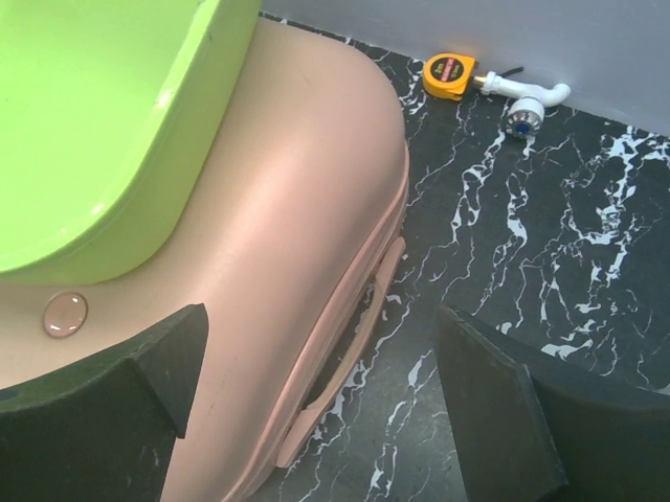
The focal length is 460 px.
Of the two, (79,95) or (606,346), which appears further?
(606,346)

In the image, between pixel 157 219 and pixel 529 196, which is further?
pixel 529 196

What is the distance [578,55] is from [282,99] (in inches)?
14.68

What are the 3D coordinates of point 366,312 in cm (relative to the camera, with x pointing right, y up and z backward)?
(2.7, -5.3, -39.7)

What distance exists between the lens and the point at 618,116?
1.702 feet

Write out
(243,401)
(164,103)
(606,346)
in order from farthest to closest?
(606,346), (243,401), (164,103)

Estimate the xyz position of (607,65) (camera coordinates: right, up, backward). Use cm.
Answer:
(28.6, 19.5, -48.1)

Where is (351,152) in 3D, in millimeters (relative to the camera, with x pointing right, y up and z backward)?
(9, 59, -270)

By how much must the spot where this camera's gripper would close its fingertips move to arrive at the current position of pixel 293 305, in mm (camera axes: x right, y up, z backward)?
(-17, -9, -92)

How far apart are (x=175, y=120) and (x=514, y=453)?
192 millimetres

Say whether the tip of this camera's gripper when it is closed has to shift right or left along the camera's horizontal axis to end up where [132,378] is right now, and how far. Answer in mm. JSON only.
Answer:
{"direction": "left", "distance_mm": 36}

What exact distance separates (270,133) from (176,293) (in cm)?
11.3

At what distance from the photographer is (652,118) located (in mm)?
503

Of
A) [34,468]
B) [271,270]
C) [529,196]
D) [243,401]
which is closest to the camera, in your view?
[34,468]

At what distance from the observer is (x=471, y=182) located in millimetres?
512

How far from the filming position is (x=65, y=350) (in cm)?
24.3

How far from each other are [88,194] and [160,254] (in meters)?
0.070

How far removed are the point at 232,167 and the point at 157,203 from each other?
6.6 cm

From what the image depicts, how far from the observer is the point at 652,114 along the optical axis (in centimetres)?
50.0

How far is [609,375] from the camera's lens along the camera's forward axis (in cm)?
41.7

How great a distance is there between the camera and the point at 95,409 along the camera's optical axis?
0.076 m

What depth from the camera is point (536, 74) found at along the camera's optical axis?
536 mm

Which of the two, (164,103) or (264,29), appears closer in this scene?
(164,103)

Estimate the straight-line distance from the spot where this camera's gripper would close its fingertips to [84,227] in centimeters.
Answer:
10.4

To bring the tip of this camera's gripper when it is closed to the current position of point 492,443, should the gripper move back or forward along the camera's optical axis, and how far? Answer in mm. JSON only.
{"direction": "back", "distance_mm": 51}

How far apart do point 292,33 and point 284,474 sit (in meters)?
0.374

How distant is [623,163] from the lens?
0.499 m
